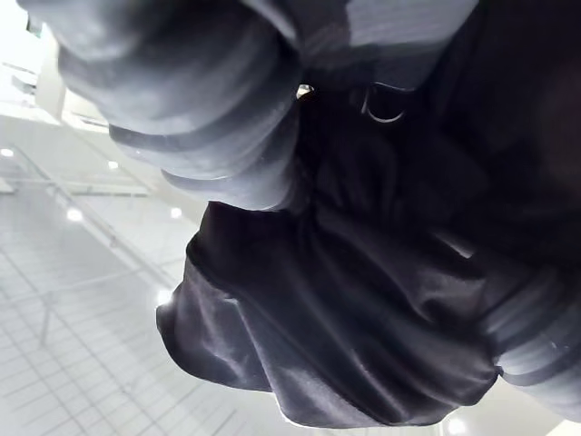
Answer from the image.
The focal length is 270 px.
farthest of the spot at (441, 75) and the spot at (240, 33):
the spot at (441, 75)
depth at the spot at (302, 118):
92 mm
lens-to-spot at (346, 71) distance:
76 mm
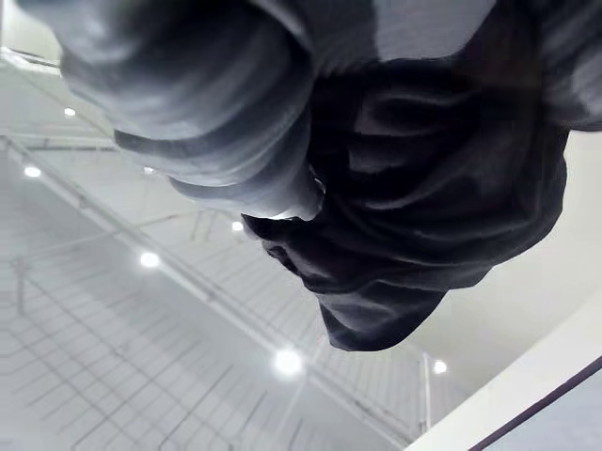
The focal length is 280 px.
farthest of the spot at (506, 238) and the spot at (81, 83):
the spot at (506, 238)
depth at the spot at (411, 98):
85 mm
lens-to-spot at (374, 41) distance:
72 mm
